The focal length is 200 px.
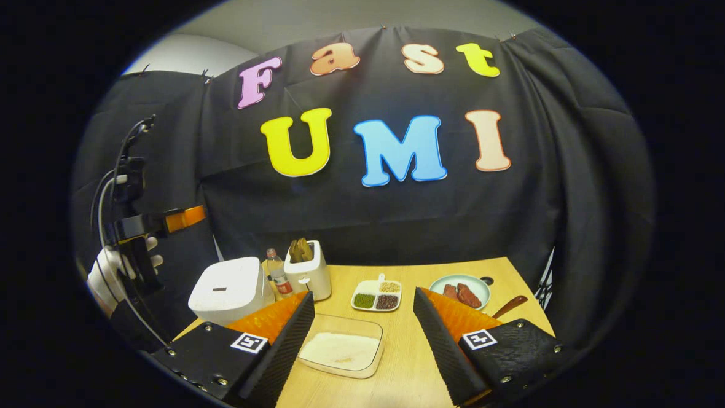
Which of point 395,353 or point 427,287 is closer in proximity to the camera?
point 395,353

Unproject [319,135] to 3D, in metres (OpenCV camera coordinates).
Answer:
(-0.170, -0.312, 0.741)

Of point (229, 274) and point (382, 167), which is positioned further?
point (382, 167)

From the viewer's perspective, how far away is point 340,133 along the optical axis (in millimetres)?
747

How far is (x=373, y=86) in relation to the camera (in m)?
0.692

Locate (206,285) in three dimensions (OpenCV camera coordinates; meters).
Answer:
(-0.489, 0.280, 0.422)

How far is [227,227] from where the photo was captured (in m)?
0.826

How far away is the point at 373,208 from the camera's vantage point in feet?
2.646

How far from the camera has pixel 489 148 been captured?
2.239ft

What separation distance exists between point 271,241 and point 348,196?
45.6cm

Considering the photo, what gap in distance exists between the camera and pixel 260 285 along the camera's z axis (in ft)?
1.503

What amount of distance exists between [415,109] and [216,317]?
1.029m

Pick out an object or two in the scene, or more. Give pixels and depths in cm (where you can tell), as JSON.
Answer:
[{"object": "bottle", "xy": [277, 279], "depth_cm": 53.9}, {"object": "spoon", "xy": [509, 306]}, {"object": "rice dish", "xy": [343, 353], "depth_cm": 35.0}, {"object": "rice cooker", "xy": [226, 290], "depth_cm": 40.9}, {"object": "white toaster", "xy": [308, 271], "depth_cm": 51.6}, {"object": "meat plate", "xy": [462, 290], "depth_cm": 49.7}]

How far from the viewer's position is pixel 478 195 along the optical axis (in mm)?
726

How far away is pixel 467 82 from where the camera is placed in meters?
0.642

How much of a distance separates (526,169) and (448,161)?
0.389 metres

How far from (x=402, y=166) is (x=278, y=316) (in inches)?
29.09

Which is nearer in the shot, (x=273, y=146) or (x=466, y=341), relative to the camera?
(x=466, y=341)
